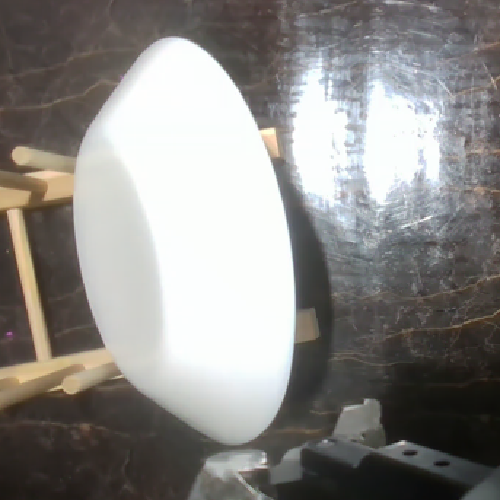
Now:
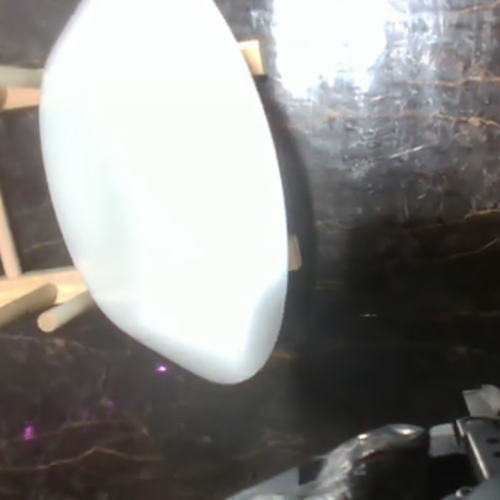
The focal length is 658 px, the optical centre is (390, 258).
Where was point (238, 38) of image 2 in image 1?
[258, 125]
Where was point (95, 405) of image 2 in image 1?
[118, 491]
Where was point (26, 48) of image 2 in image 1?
[66, 147]
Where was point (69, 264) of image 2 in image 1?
[98, 346]
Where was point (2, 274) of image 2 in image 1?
[33, 359]
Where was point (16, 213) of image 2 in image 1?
[50, 299]
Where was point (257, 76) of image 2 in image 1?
[274, 159]
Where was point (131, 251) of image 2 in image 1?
[151, 303]
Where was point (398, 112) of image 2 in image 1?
[406, 186]
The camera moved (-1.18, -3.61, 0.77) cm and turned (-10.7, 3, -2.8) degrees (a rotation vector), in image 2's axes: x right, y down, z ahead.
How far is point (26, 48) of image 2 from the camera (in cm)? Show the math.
Match in image 1: (66, 147)
Lens distortion: small
Without the rotation = (66, 147) rotated by (10.7, -3, 2.8) degrees = (12, -9)
Parallax in y = -9 − 48 = -57 px
Pixels from centre = -9 − 258 = -267 px
Depth = (focal length × move down − pixels from centre × move ahead) / parallax = (658 × (-3.61) − (-267) × 0.77) / (-57) = (-2375.38 − (-205.59)) / (-57) = -2169.79 / (-57) = 38.1 cm
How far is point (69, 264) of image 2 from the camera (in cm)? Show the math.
Match in image 1: (98, 346)
Lens distortion: small
Without the rotation = (98, 346) rotated by (10.7, -3, 2.8) degrees = (56, 208)
Parallax in y = 208 − 264 = -56 px
Pixels from centre = 208 − 258 = -50 px
Depth = (focal length × move down − pixels from centre × move ahead) / parallax = (658 × (-3.61) − (-50) × 0.77) / (-56) = (-2375.38 − (-38.5)) / (-56) = -2336.88 / (-56) = 41.7 cm
